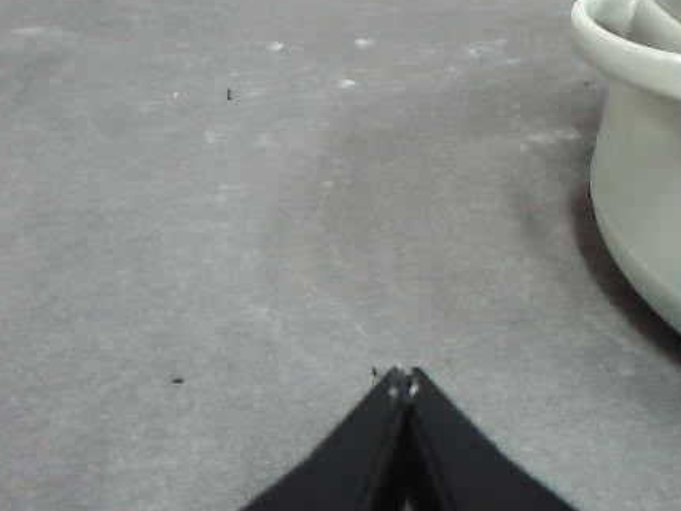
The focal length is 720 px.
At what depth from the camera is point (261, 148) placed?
0.41 metres

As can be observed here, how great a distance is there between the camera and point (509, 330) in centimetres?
28.7

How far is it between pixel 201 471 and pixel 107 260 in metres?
0.13

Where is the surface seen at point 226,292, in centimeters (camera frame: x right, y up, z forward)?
(-4.8, -1.6, 31.4)

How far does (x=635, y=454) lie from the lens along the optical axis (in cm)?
23.6

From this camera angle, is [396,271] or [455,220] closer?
[396,271]

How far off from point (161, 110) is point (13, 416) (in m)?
0.24

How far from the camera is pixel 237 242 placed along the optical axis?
34.1 cm

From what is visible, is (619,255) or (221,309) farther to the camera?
(221,309)

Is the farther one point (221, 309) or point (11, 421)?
point (221, 309)

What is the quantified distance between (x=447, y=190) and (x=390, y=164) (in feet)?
0.13

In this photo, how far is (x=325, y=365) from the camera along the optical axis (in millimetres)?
276

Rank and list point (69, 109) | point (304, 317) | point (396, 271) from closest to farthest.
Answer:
point (304, 317) < point (396, 271) < point (69, 109)

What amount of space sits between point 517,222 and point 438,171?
0.06m

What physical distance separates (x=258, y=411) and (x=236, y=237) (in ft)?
0.35

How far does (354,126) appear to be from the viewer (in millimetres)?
432

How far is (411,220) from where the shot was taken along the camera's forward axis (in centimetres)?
35.1

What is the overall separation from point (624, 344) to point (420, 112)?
0.22 m

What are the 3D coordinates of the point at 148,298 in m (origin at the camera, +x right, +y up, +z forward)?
(-0.080, -0.018, 0.312)

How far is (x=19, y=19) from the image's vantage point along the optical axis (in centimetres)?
59.7

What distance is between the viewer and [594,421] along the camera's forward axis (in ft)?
0.81

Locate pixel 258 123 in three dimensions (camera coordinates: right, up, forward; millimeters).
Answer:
(-49, 80, 439)

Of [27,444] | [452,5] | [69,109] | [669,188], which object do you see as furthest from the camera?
[452,5]
